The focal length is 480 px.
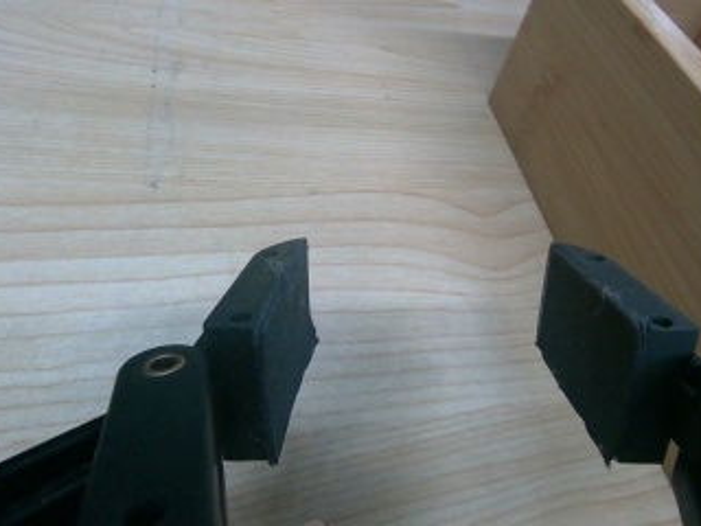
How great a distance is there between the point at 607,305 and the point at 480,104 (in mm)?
168

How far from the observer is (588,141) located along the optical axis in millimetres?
157

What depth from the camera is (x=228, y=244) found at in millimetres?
158

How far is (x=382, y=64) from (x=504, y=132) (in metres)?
0.068

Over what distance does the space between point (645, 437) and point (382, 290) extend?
92mm

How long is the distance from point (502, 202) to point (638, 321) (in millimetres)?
123

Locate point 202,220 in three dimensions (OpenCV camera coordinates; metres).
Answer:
(-0.049, -0.014, 0.162)

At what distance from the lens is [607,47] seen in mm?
147

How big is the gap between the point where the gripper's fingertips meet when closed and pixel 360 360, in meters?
0.038

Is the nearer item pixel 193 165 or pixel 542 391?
pixel 542 391

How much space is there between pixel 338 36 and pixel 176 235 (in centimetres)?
14.0

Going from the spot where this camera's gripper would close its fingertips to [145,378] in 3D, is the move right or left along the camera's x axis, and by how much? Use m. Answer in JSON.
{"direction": "left", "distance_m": 0.045}

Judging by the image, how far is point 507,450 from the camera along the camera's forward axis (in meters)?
0.131

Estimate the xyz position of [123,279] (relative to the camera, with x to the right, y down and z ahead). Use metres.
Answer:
(-0.067, 0.005, 0.147)

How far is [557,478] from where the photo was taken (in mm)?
128

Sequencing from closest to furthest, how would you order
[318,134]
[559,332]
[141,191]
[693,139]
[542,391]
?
1. [559,332]
2. [693,139]
3. [542,391]
4. [141,191]
5. [318,134]

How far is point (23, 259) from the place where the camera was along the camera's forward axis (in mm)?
146

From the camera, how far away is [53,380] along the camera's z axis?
0.128 m

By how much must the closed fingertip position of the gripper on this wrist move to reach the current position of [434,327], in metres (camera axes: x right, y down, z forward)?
(0.009, 0.013, 0.038)

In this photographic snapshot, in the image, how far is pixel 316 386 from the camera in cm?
13.5

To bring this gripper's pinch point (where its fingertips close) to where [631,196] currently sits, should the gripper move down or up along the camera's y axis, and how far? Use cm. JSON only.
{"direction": "up", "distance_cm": 2.8}

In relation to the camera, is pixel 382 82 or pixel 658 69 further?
pixel 382 82

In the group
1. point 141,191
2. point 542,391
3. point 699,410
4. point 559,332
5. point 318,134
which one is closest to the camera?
point 699,410

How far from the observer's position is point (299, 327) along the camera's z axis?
9.7 centimetres

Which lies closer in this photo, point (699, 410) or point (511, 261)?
point (699, 410)

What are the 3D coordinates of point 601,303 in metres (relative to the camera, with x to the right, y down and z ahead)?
(0.043, 0.007, 0.078)

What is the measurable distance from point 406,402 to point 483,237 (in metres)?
0.071
